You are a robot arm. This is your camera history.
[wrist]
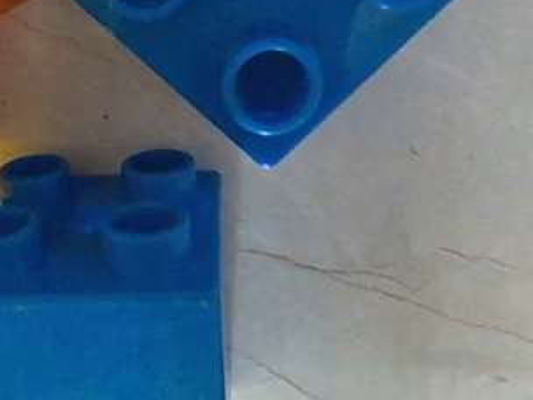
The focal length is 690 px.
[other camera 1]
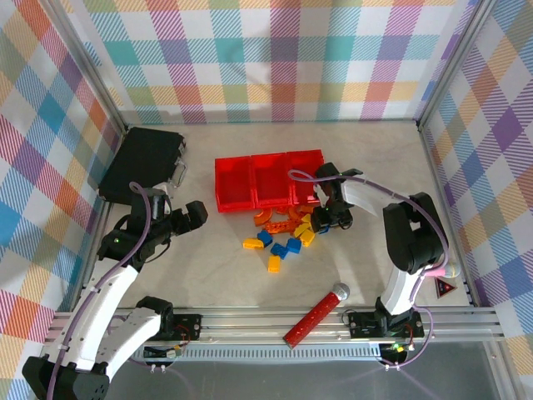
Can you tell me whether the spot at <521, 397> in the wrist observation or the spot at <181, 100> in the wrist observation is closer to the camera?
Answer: the spot at <181, 100> in the wrist observation
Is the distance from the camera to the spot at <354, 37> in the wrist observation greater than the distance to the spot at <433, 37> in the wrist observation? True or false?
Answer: false
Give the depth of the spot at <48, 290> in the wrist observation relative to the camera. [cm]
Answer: 6.6 cm
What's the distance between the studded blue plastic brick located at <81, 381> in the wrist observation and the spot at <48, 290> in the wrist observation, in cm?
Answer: 1.1 cm
